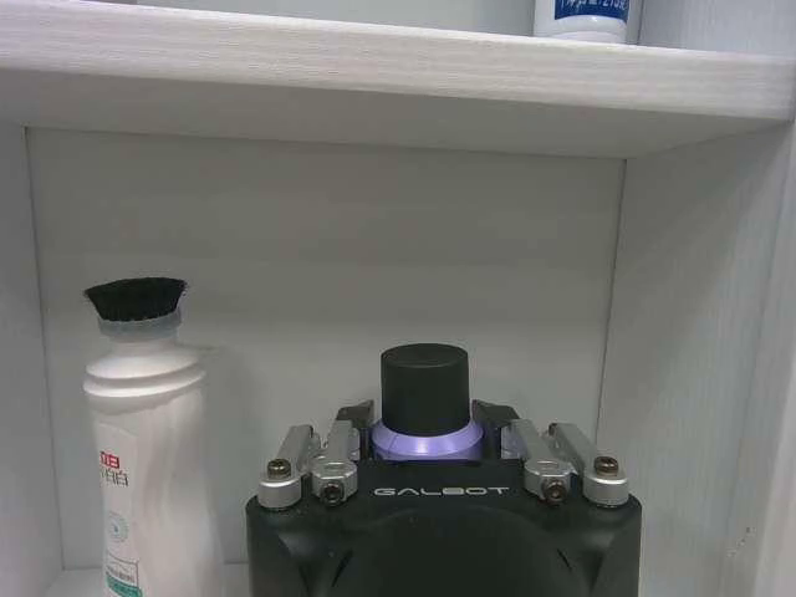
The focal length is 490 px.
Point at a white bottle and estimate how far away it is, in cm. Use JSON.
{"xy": [565, 19], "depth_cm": 17.6}
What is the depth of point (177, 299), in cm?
17.2
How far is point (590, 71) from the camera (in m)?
0.13
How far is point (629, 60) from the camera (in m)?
0.13
